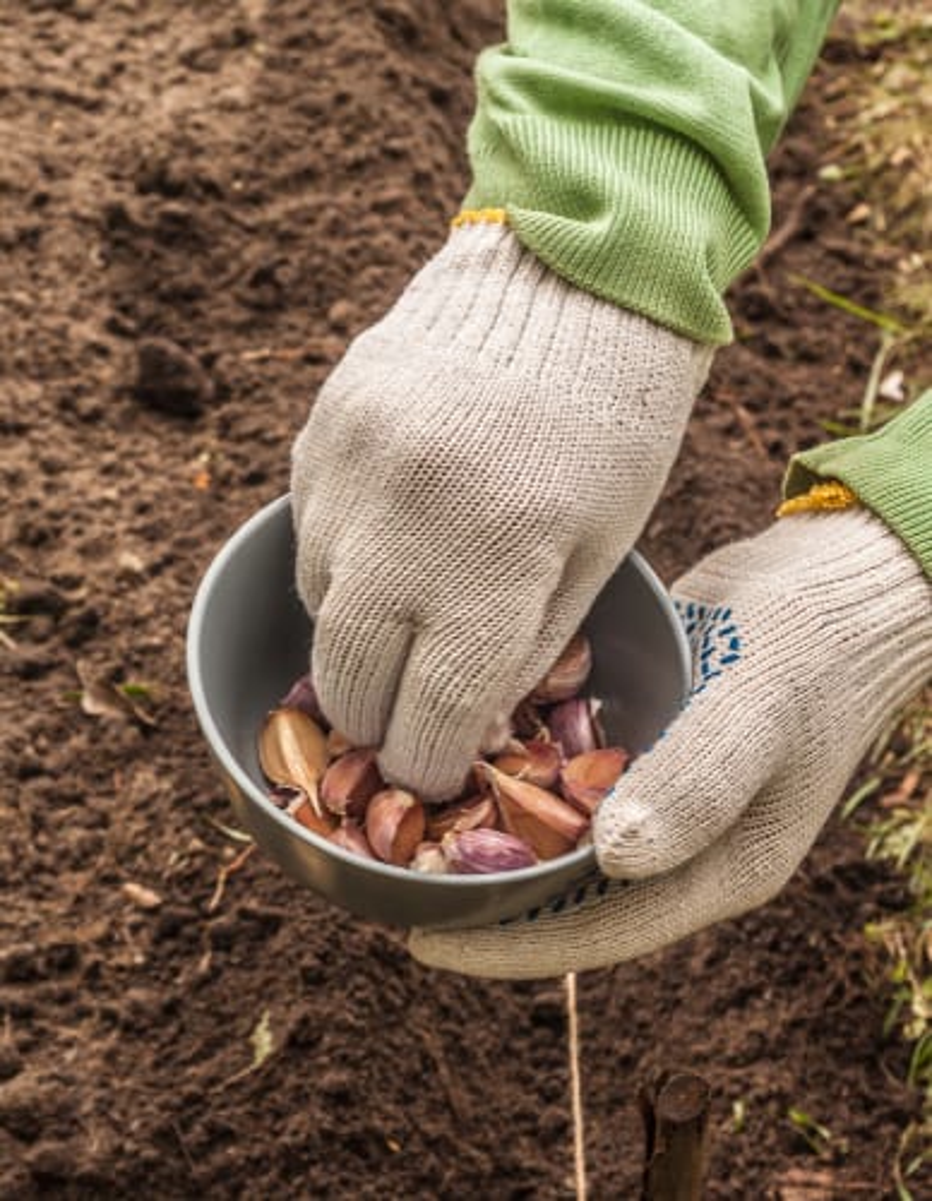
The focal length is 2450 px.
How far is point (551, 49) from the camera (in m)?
0.727
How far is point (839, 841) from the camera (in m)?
0.880
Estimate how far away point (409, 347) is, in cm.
69.2
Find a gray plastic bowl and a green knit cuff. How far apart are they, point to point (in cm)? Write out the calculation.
Gray plastic bowl: at (279, 647), depth ≈ 74.9 cm
Green knit cuff: at (620, 214), depth ≈ 68.7 cm
Difference across the image ≈ 15.8 cm
Depth difference = 74.9 - 68.7 = 6.2 cm
Total distance = √(difference across the image² + depth difference²) = √(15.8² + 6.2²) = 17.0 cm
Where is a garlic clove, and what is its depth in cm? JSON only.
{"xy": [534, 813], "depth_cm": 69.6}
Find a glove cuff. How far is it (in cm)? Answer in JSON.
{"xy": [527, 315], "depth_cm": 69.5}
